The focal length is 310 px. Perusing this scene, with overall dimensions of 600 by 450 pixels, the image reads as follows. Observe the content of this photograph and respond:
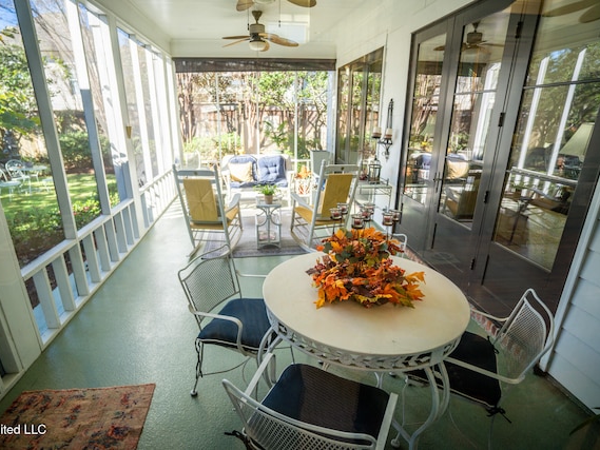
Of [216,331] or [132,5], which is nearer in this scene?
[216,331]

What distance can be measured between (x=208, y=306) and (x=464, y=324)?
1.24 metres

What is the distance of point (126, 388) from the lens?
67.1 inches

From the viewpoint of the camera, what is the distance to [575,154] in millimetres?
1665

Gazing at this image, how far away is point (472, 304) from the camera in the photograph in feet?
7.96

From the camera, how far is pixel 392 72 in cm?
357

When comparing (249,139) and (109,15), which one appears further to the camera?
(249,139)

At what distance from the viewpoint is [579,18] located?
1.65 m

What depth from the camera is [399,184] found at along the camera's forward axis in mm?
3537

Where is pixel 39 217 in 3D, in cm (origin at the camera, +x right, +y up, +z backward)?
(-178, 5, -207)

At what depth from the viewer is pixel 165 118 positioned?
535 centimetres

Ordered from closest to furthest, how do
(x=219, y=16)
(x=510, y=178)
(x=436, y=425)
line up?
1. (x=436, y=425)
2. (x=510, y=178)
3. (x=219, y=16)

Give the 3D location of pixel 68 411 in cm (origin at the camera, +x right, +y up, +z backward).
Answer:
(-119, -95, -156)

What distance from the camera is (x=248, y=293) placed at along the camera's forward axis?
2.59 meters

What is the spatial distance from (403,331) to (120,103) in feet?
11.4

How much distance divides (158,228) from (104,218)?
1318 millimetres

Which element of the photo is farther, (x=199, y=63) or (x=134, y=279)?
(x=199, y=63)

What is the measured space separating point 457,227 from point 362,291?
66.3 inches

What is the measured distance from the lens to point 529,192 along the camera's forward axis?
6.43 ft

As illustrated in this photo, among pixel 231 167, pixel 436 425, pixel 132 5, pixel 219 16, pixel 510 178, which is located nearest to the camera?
pixel 436 425

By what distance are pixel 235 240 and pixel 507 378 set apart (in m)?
3.01

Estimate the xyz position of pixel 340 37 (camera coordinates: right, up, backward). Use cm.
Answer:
(69, 326, -544)

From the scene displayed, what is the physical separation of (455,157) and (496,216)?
67 cm
